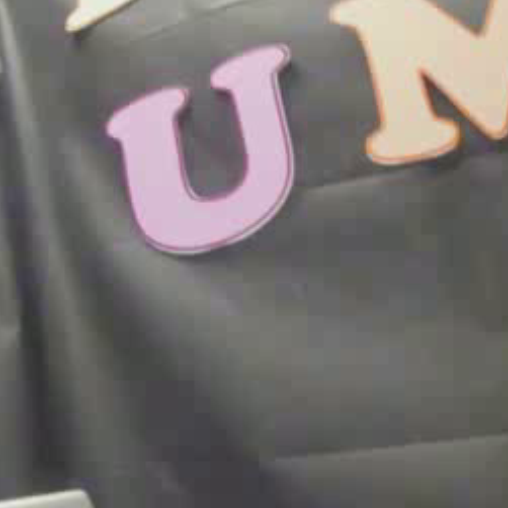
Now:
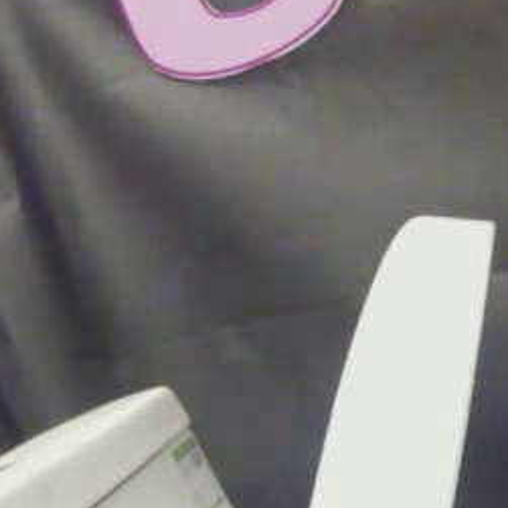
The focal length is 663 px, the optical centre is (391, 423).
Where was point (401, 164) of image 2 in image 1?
[313, 349]
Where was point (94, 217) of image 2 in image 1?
[77, 353]
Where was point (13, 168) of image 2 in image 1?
[23, 300]
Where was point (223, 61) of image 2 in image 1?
[192, 240]
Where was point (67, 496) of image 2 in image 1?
out of view
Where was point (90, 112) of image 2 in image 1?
[90, 265]
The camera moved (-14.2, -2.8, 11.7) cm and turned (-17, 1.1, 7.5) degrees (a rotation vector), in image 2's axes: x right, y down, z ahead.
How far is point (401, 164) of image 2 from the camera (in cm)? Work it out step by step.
Same point in image 1: (313, 349)
Lens distortion: too large to triangulate
Depth by eye ≈ 57.8 cm
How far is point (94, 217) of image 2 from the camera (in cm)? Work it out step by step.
Same point in image 1: (77, 353)
Lens distortion: too large to triangulate
Depth by eye ≈ 64.3 cm
